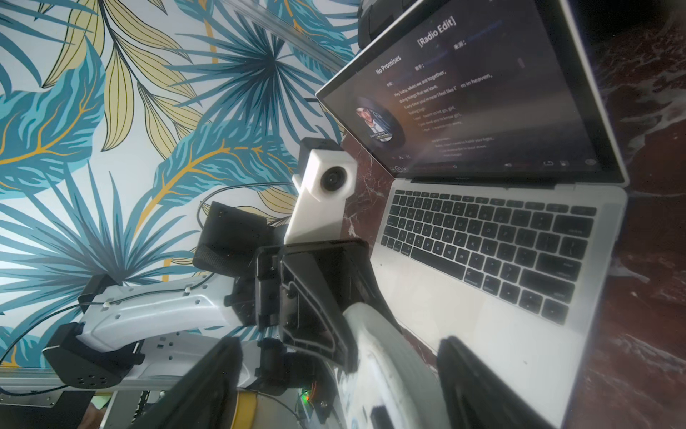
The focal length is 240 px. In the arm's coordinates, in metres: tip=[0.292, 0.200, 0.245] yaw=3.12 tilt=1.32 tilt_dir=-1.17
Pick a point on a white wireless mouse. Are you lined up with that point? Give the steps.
White wireless mouse: pixel (386, 364)
Going straight down, the gripper lands at: (390, 354)
Offset right in the image ≈ 0.001 m
Offset up in the image ≈ -0.004 m
Image right, in the arm's axes = (cos(yaw), sin(yaw)) = (cos(3.12), sin(3.12)) = (-1.000, 0.022)
Image up, in the arm's axes = (-sin(yaw), cos(yaw)) = (-0.022, -1.000)
Move = offset right × image right + offset up × image up = 0.001 × (-1.000, 0.022) + (-0.004) × (-0.022, -1.000) = (-0.001, 0.004) m
New position = tip + move = (0.292, 0.200) + (-0.001, 0.004) = (0.291, 0.204) m
Distance to move = √((-0.001)² + 0.004²) = 0.004 m
Lined up (within 0.02 m)? 0.004 < 0.02, so yes
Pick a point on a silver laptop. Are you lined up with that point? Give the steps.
Silver laptop: pixel (482, 334)
Going straight down, the gripper lands at: (390, 354)
Offset right in the image ≈ -0.069 m, after correcting for the viewing angle (in raw pixels, the point is right of the landing spot)
Offset up in the image ≈ 0.040 m
Image right, in the arm's axes = (cos(yaw), sin(yaw)) = (cos(3.12), sin(3.12)) = (-1.000, 0.022)
Image up, in the arm's axes = (-sin(yaw), cos(yaw)) = (-0.022, -1.000)
Move = offset right × image right + offset up × image up = -0.069 × (-1.000, 0.022) + 0.040 × (-0.022, -1.000) = (0.068, -0.042) m
New position = tip + move = (0.292, 0.200) + (0.068, -0.042) = (0.360, 0.158) m
Distance to move = √(0.068² + (-0.042)²) = 0.080 m
Lined up (within 0.02 m)? 0.080 ≥ 0.02, so no
